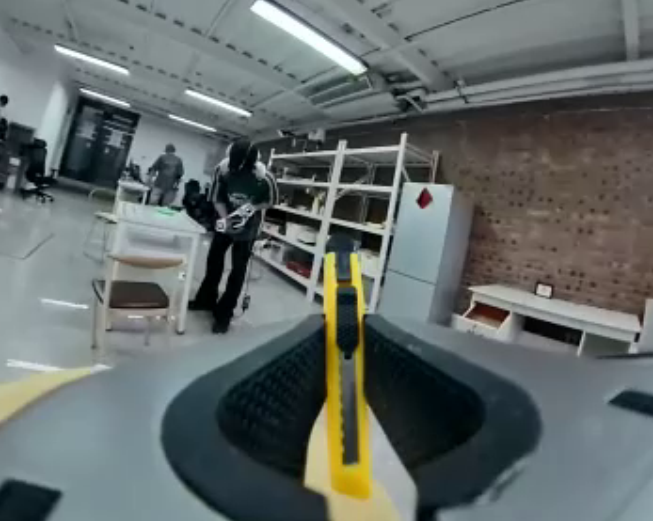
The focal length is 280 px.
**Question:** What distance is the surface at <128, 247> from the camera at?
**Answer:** 1745 mm

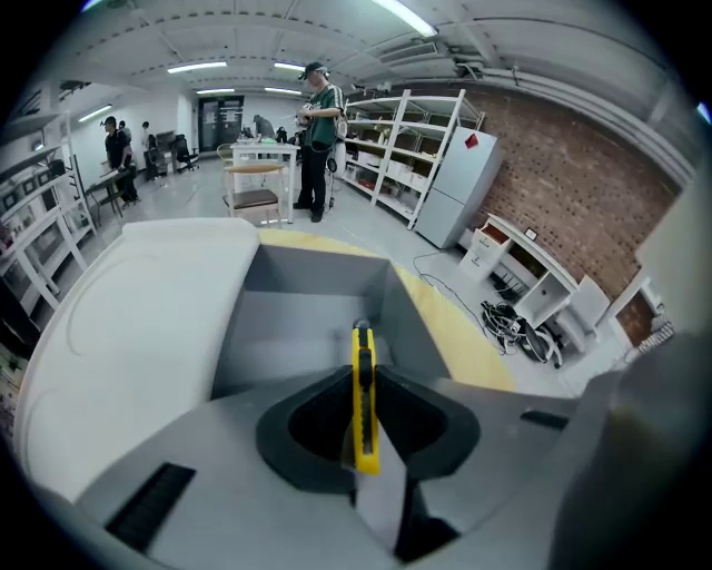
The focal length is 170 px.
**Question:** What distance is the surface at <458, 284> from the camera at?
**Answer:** 1702 mm

